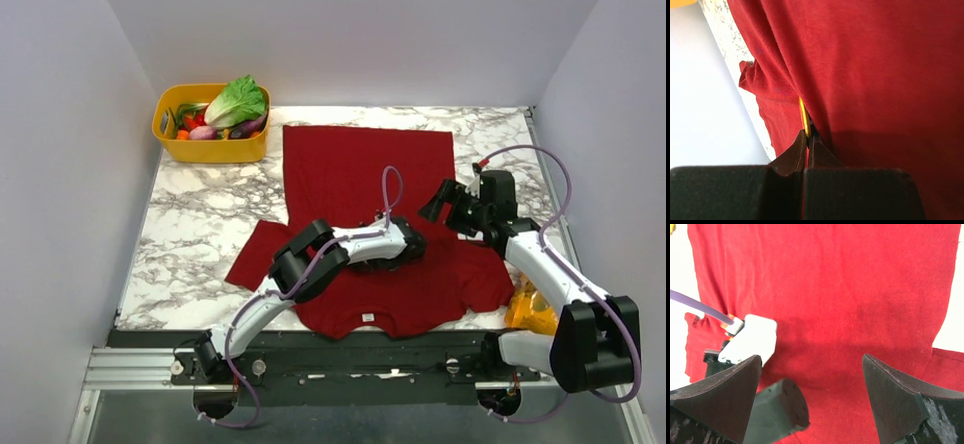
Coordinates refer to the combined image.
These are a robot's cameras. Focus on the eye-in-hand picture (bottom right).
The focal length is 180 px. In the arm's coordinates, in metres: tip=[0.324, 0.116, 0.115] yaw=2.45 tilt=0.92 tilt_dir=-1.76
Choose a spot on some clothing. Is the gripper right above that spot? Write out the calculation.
Clothing: pixel (844, 283)
Where the gripper would land: (853, 343)
Gap right in the image ≈ -0.011 m
Gap up in the image ≈ 0.075 m
Image right, in the arm's axes = (cos(yaw), sin(yaw)) = (cos(2.45), sin(2.45)) = (-0.770, 0.638)
Image up, in the arm's axes = (-sin(yaw), cos(yaw)) = (-0.638, -0.770)
Move = gap right × image right + gap up × image up = -0.011 × (-0.770, 0.638) + 0.075 × (-0.638, -0.770) = (-0.039, -0.065) m
New position = tip + move = (0.324, 0.116) + (-0.039, -0.065) = (0.285, 0.051) m
Length of the move = √((-0.039)² + (-0.065)²) = 0.076 m
Lined up (within 0.02 m)? 0.076 ≥ 0.02, so no
